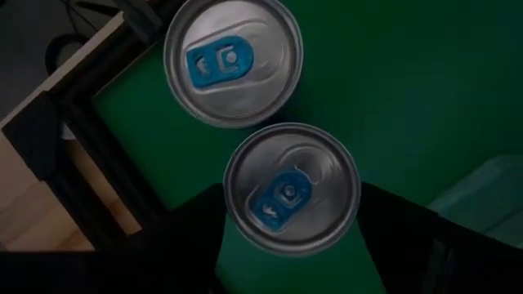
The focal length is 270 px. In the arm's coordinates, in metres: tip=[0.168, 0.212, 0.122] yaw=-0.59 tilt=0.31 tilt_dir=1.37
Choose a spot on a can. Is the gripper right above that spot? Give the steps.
Can: at (292, 186)
Spot straight below the gripper: (287, 195)
Offset right in the image ≈ 0.003 m
Offset up in the image ≈ 0.006 m
Image right, in the arm's axes = (cos(yaw), sin(yaw)) = (cos(-0.59), sin(-0.59)) = (0.831, -0.556)
Image up, in the arm's axes = (-sin(yaw), cos(yaw)) = (0.556, 0.831)
Move = offset right × image right + offset up × image up = 0.003 × (0.831, -0.556) + 0.006 × (0.556, 0.831) = (0.006, 0.003) m
Target = tip + move = (0.168, 0.212) + (0.006, 0.003) = (0.174, 0.215) m
Length of the move = √(0.006² + 0.003²) = 0.007 m
Lined up (within 0.02 m)? 0.007 < 0.02, so yes
